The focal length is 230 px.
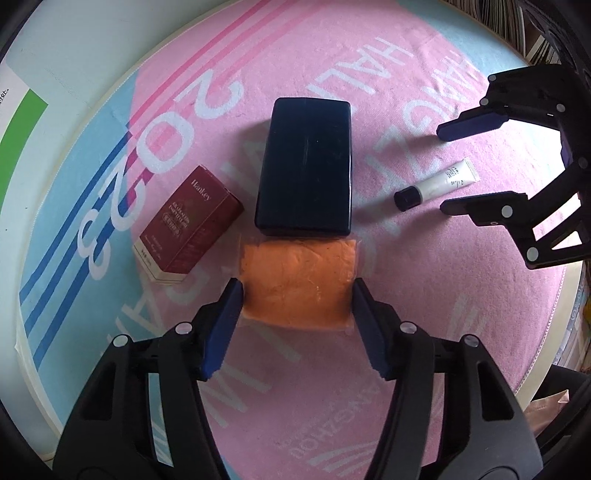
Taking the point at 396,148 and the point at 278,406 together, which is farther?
the point at 396,148

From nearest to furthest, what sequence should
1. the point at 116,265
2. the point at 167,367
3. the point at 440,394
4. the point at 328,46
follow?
the point at 167,367 < the point at 440,394 < the point at 116,265 < the point at 328,46

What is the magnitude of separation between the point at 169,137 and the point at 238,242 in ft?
0.37

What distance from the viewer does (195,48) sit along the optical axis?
18.9 centimetres

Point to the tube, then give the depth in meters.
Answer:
[440, 181], 0.124 meters

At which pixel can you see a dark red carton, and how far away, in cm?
(188, 222), 11.2 cm

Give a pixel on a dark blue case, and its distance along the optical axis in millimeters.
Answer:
(307, 166), 121 millimeters

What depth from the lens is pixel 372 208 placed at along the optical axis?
0.439ft

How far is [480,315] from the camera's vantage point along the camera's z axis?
0.11 metres

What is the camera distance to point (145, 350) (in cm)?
6.2

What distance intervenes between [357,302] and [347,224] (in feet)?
0.13

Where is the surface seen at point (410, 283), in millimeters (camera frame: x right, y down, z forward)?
(68, 31, 122)

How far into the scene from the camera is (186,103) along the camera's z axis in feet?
0.54

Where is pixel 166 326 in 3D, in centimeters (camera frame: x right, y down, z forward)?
(-8.9, 6.6, 12.8)

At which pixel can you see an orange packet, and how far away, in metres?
(296, 281), 0.109 metres

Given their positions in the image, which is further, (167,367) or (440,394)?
(440,394)

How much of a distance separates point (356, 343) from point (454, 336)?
0.228 feet

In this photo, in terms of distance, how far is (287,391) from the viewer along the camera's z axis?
115mm

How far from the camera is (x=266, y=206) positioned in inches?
4.63

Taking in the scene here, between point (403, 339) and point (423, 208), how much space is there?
0.10m

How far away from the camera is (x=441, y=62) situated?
6.27 inches
